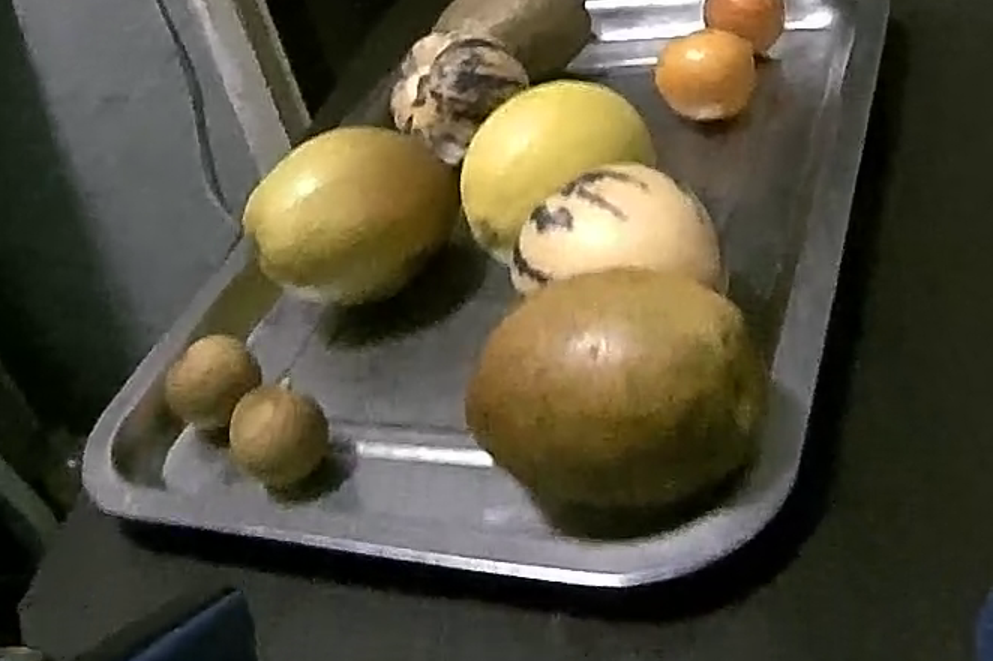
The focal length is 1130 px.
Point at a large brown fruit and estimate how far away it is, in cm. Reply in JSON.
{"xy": [617, 393], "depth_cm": 22.7}
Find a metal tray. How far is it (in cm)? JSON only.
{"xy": [827, 221], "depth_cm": 31.4}
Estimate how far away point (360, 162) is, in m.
0.328
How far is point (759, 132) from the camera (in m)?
0.389
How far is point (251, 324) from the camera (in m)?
0.359
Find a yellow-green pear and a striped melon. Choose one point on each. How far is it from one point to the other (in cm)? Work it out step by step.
Yellow-green pear: pixel (350, 213), depth ≈ 32.2 cm
Striped melon: pixel (617, 228), depth ≈ 27.2 cm
Offset across the image ≈ 7.9 cm
Depth offset = 32.2 - 27.2 = 5.0 cm
Total distance = sqrt(offset across the image^2 + depth offset^2) = sqrt(7.9^2 + 5.0^2) = 9.3 cm
